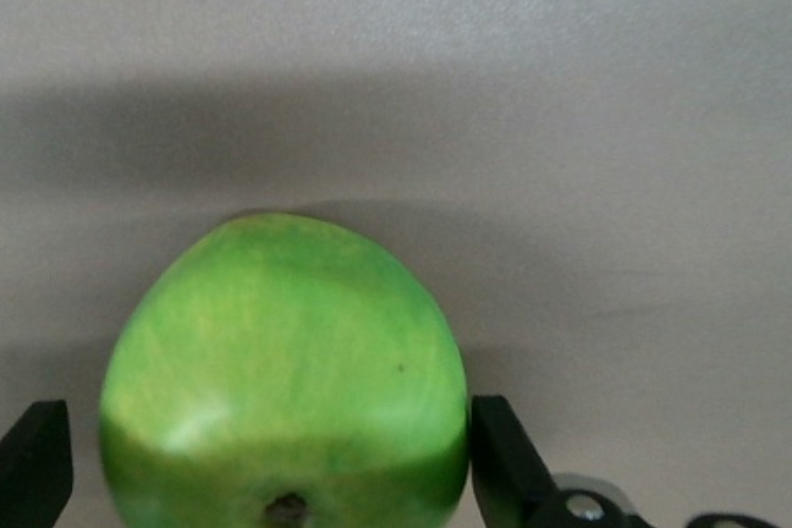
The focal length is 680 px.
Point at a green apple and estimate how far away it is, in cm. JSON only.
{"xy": [286, 396], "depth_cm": 12.0}
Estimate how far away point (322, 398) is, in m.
0.12
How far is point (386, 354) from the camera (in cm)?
12.7
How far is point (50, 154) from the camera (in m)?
0.17
